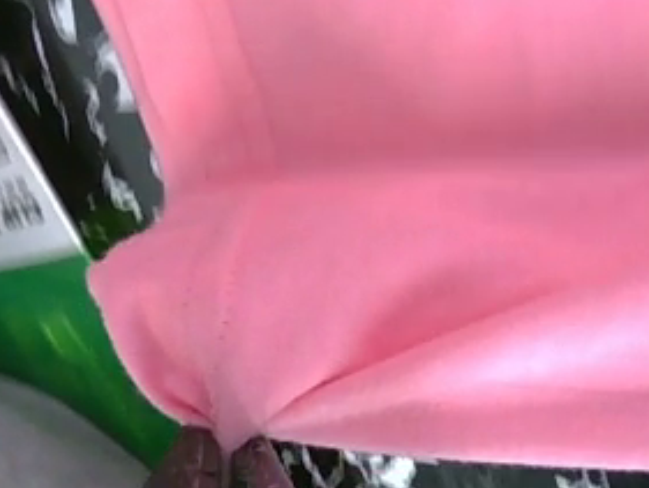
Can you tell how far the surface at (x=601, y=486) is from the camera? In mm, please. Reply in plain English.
Around 239 millimetres.
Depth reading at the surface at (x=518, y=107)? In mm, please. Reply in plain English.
The depth is 183 millimetres.
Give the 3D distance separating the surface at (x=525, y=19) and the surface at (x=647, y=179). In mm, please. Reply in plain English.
roughly 38 millimetres
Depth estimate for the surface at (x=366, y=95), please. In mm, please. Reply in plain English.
188 millimetres or so.
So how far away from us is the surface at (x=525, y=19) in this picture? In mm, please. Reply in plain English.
Roughly 176 millimetres.
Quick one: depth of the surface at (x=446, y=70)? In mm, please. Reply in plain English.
183 millimetres.
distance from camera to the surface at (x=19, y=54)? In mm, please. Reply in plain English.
I'd estimate 206 millimetres.
